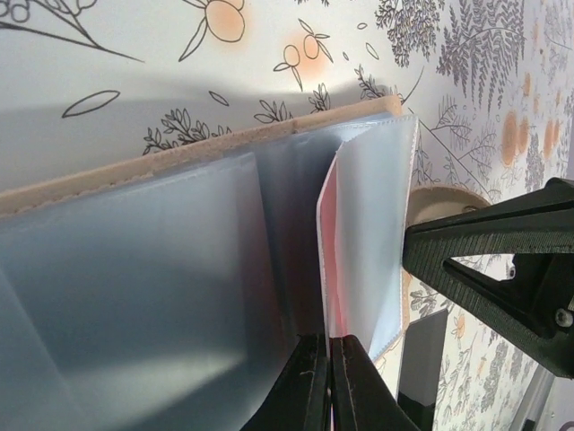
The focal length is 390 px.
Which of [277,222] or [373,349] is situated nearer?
[277,222]

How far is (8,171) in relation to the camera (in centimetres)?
6.7

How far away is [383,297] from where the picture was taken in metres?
0.151

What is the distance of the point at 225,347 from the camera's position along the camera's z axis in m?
0.099

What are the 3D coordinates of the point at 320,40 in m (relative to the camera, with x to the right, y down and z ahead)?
(0.010, -0.052, 0.115)

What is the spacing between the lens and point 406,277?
0.174 m

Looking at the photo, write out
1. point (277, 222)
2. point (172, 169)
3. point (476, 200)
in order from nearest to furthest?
point (172, 169) < point (277, 222) < point (476, 200)

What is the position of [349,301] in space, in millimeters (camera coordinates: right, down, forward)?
(21, 29, 128)

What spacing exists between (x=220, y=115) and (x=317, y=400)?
65mm

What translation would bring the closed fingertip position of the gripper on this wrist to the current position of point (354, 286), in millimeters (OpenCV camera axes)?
(12, -10, 37)

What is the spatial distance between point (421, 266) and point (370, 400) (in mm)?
102

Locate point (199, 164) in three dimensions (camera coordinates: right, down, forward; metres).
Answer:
(-0.019, -0.011, 0.090)

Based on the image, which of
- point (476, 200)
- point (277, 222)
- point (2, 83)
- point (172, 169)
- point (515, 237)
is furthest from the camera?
point (476, 200)

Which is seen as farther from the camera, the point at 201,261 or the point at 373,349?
the point at 373,349

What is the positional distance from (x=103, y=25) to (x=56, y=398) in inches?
2.65

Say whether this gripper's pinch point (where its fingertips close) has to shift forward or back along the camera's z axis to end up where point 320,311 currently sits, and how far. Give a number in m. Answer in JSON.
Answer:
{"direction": "forward", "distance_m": 0.031}

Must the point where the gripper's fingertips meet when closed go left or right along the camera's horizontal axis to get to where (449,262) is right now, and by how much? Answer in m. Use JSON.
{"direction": "right", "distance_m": 0.056}

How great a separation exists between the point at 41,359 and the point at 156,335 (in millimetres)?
20

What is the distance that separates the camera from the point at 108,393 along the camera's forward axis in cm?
7.9

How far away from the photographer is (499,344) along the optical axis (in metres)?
0.321

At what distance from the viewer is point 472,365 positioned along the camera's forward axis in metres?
0.269

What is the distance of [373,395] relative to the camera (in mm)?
61

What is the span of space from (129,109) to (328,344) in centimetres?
6.4

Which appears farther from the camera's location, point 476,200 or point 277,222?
point 476,200

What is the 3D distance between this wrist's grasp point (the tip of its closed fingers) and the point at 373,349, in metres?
0.066

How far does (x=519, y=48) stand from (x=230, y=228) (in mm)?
276

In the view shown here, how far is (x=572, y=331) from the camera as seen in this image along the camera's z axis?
13.6 centimetres
